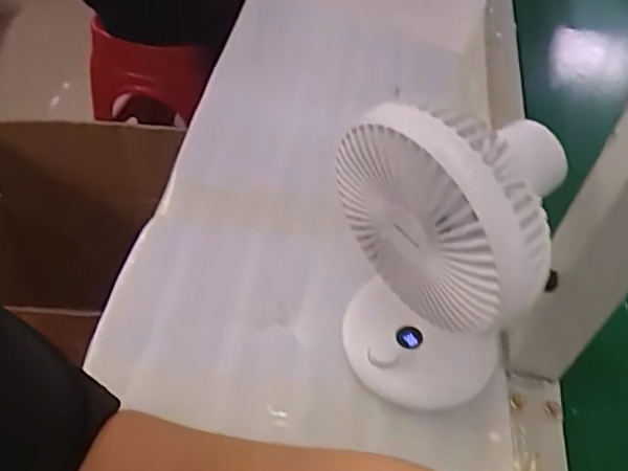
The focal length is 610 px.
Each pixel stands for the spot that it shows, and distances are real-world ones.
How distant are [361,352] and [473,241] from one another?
0.618 feet

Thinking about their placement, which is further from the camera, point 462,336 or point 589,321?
point 462,336

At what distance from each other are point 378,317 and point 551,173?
178 mm

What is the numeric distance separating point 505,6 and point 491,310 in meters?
0.52

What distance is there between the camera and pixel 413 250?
0.32m

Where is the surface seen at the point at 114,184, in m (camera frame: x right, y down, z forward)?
(-0.341, -0.087, 1.046)

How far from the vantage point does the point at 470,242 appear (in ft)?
0.89

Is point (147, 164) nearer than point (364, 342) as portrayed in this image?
No

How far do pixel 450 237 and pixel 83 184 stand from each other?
90.4 centimetres

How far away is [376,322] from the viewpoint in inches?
17.69

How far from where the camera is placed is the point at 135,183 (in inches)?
40.67

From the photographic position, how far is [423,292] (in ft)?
1.08

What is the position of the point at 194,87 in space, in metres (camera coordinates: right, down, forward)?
(-0.229, -0.283, 1.167)

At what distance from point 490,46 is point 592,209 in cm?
50.4

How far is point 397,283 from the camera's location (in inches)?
13.87

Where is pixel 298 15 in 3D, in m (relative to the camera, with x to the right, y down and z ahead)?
(-0.018, -0.266, 0.739)

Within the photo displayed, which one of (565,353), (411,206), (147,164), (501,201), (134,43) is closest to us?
(501,201)

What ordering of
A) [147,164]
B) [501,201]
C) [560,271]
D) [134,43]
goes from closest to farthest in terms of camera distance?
[501,201] < [560,271] < [147,164] < [134,43]

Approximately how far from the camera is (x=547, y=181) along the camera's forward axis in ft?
1.06

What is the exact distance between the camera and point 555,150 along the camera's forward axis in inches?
12.77

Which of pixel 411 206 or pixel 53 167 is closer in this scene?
pixel 411 206

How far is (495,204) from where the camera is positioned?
264 mm

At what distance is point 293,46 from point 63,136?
0.47m
